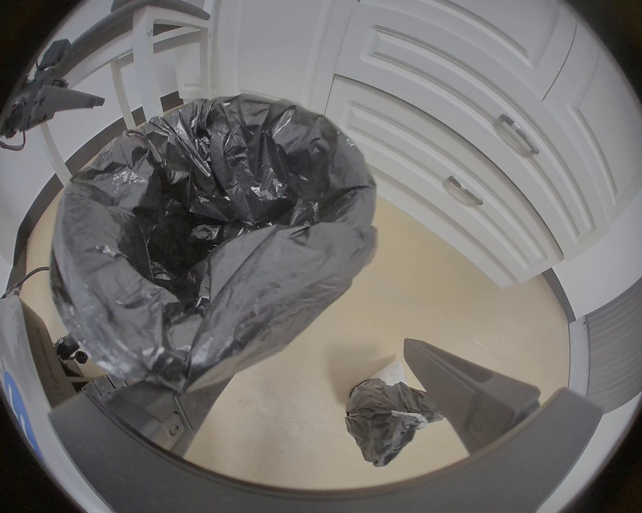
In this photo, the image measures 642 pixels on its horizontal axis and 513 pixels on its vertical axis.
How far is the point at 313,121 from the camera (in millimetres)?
116

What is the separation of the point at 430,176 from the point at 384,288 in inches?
11.62

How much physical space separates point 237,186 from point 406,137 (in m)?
0.38

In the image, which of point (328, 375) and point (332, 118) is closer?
point (328, 375)

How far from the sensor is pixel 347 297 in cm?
32.3

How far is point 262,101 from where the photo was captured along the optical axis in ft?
0.40

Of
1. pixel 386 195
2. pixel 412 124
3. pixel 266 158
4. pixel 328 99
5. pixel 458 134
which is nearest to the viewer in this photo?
pixel 266 158

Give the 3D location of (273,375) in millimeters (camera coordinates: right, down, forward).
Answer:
(-73, 184, 233)

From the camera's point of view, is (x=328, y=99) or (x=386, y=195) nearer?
(x=328, y=99)

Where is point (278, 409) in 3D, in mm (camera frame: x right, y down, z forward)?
(-65, 233, 207)

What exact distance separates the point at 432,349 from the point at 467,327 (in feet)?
1.47

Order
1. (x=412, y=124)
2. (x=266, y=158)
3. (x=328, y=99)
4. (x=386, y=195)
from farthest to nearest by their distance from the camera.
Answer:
(x=386, y=195) > (x=328, y=99) > (x=412, y=124) > (x=266, y=158)

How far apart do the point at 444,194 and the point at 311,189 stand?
0.40 m

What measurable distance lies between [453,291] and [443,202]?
0.776ft

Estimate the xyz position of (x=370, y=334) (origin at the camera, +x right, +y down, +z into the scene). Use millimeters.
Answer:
(92, 144, 296)

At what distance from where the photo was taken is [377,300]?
0.33 meters

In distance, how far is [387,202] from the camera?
48.4cm

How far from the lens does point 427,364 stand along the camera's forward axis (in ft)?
0.22

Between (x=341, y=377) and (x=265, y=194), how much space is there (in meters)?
0.29

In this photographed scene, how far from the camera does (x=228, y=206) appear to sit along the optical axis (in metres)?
0.18

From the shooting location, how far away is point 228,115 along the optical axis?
0.409ft

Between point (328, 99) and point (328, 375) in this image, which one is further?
point (328, 99)

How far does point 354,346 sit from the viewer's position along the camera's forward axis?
281 mm
